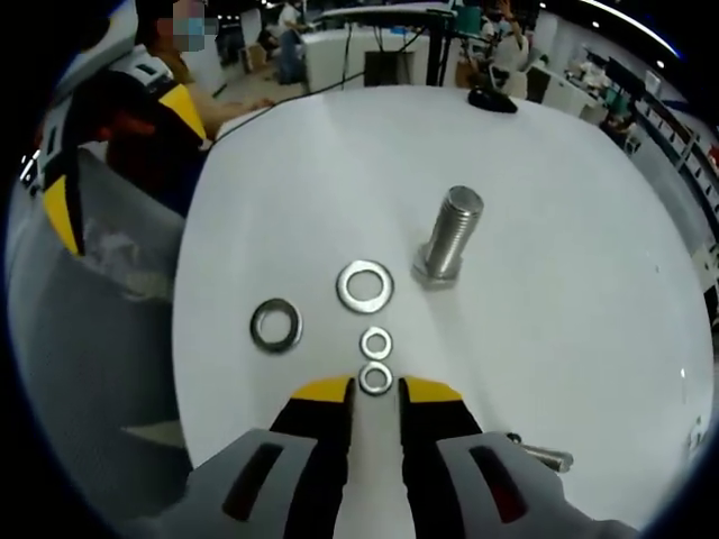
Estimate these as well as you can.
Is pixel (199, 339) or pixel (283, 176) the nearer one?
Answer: pixel (199, 339)
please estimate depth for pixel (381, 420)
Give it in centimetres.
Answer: 11.3
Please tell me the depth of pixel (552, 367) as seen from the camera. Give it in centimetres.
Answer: 11.8
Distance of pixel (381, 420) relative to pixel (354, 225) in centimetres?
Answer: 13.3
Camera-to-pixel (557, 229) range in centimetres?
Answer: 17.4
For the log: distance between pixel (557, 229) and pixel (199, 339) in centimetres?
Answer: 31.9
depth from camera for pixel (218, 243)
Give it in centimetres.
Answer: 17.2
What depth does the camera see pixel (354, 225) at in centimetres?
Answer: 17.5
